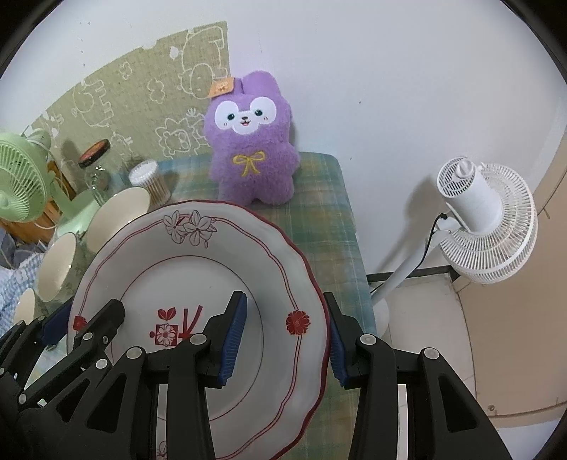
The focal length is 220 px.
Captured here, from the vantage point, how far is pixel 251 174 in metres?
0.283

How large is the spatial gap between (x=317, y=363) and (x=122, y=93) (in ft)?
1.631

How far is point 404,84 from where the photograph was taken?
275mm

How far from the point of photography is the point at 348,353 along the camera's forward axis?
0.070 m

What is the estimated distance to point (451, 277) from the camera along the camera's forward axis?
95.8 cm

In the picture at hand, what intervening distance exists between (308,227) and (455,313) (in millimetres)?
1108

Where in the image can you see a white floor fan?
(486, 226)

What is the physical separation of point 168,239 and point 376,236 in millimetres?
657

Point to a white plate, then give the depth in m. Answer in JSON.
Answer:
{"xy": [198, 269], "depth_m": 0.136}

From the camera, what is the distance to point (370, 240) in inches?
26.92

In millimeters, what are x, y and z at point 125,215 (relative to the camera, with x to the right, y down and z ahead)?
(-248, -43, 281)

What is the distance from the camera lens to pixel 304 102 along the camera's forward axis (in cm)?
32.7

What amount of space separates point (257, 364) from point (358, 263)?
19.9 cm

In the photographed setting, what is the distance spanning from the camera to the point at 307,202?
12.91 inches

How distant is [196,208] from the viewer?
135 millimetres

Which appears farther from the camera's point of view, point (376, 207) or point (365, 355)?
point (376, 207)

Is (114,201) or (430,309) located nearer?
(114,201)

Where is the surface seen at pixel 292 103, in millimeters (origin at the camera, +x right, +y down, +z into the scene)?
(19, -245, 329)

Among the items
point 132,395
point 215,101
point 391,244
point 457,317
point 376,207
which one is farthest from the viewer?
point 457,317
